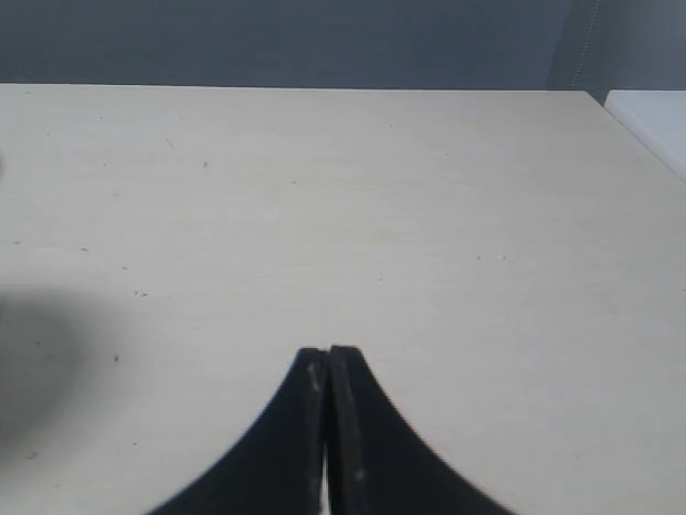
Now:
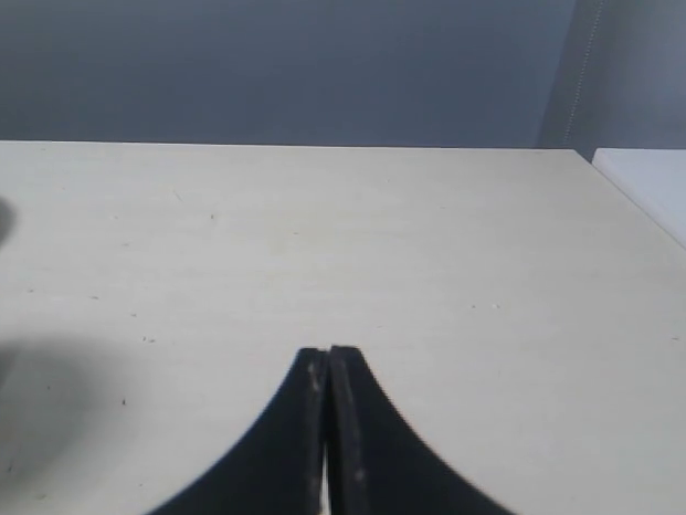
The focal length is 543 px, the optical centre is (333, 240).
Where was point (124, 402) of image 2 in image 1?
[116, 359]
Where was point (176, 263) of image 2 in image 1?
[168, 213]
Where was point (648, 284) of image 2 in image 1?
[660, 234]
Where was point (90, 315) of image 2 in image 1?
[79, 268]
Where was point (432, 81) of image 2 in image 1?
[437, 16]
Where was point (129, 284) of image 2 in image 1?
[119, 235]
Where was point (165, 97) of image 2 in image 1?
[154, 35]
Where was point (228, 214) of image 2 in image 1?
[221, 162]
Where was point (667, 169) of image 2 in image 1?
[683, 112]
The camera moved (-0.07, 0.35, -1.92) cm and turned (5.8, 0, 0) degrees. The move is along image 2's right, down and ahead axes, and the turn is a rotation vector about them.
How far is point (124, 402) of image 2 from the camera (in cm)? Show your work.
Match in image 1: (116, 359)
Lens distortion: small
Without the rotation = (116, 359) rotated by (-5.8, 0, 0) degrees = (110, 418)
Shift in y = 418 - 402 = 16 px
Pixels from centre = 418 - 240 = 178 px
Depth = (focal length * move down - pixels from centre * move ahead) / shift = (543 * 0.35 - 178 * (-1.92)) / 16 = (190.05 - (-341.76)) / 16 = 531.81 / 16 = 33.2 cm
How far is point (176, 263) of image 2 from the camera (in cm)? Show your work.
Match in image 1: (168, 213)
Lens distortion: small
Without the rotation = (168, 213) rotated by (-5.8, 0, 0) degrees = (168, 268)
Shift in x = 168 - 176 = -8 px, too small to triangulate
Depth by eye ~ 45.7 cm
